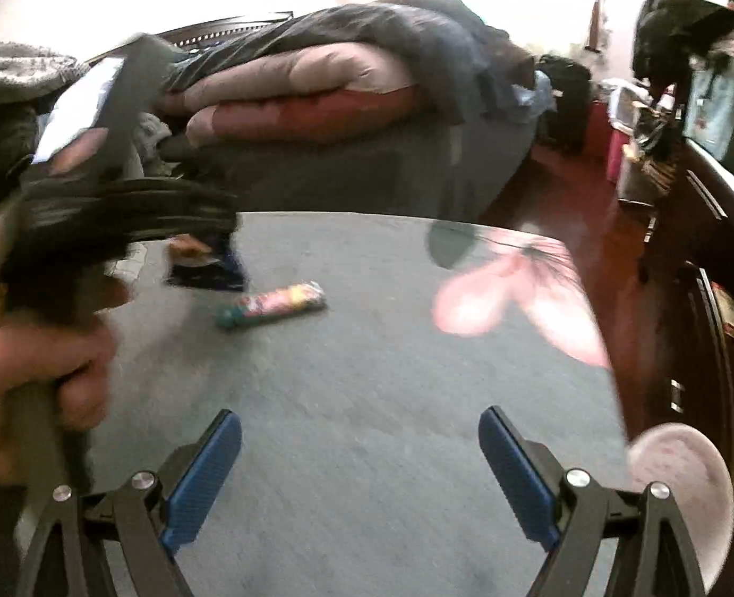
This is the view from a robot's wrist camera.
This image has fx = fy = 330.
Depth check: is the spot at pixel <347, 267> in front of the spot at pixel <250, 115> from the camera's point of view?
Yes.
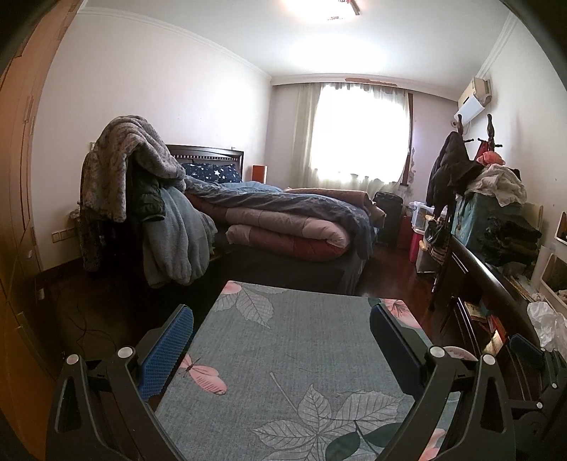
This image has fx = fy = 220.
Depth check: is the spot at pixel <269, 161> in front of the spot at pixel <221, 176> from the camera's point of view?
No.
